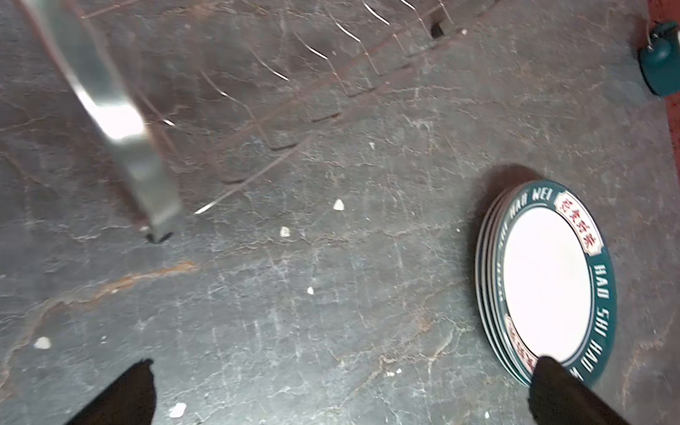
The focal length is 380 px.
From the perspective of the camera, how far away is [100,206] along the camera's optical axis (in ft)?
0.736

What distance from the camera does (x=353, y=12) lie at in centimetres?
32.4

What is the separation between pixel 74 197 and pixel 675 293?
2.286ft

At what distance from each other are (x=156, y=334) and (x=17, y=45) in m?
0.175

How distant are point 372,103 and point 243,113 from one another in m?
0.115

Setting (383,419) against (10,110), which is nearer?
(10,110)

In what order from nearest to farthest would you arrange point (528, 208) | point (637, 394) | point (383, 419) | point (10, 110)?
point (10, 110) < point (383, 419) < point (528, 208) < point (637, 394)

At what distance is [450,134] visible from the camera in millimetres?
365

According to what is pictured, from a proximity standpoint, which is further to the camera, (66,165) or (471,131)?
(471,131)

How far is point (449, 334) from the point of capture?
33.8 centimetres

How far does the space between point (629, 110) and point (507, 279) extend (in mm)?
390

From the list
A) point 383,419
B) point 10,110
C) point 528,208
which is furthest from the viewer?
point 528,208

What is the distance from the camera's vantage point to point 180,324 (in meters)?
0.240

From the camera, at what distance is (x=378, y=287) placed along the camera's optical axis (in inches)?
12.16

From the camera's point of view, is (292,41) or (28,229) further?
(292,41)

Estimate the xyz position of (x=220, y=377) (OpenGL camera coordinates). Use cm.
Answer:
(-7.4, -9.3, -24.9)

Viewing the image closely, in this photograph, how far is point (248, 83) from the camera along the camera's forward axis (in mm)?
273

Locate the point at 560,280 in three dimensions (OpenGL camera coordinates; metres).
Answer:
(0.218, -0.061, -0.385)

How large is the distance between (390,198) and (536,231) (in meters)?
0.161

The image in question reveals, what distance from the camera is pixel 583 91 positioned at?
0.490 metres

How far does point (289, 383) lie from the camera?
0.269 metres

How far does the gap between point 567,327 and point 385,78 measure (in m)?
0.282

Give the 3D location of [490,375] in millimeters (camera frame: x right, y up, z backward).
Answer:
(134, -133, -355)
